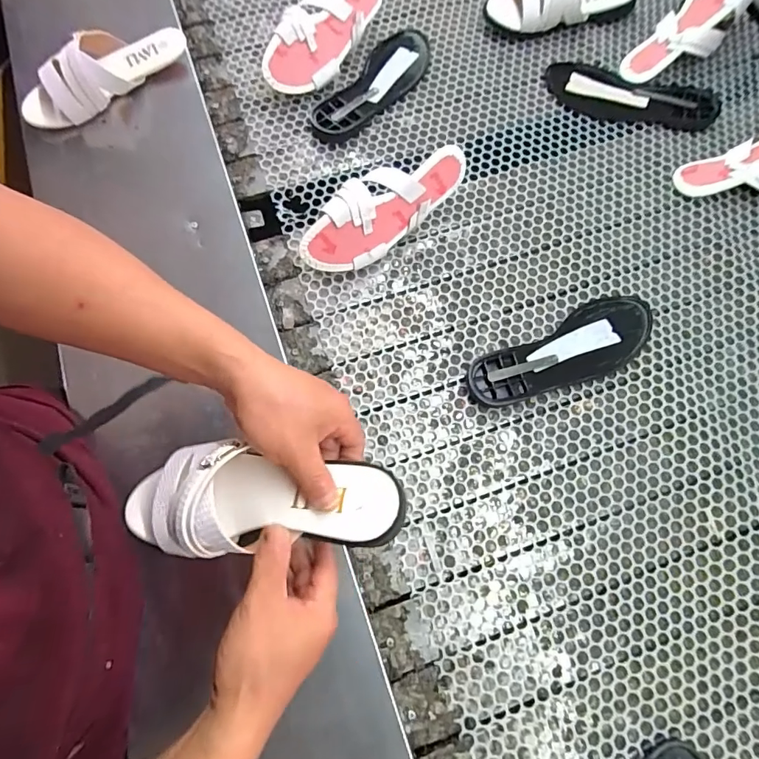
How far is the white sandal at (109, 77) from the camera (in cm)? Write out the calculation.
Edges: (33, 127), (177, 27)
Actual size: about 22.9 cm
Size in pixels = sqrt((177 - 33)^2 + (127 - 27)^2) = 175 px
Focal length: about 450 px
Distance = focal length * actual size / size in pixels = 450 * 22.9 / 175 = 58.9 cm
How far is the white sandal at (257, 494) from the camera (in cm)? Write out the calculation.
Edges: (124, 506), (402, 485)
Actual size: about 21.7 cm
Size in pixels = sqrt((402 - 124)^2 + (506 - 485)^2) = 279 px
Distance = focal length * actual size / size in pixels = 450 * 21.7 / 279 = 35.0 cm
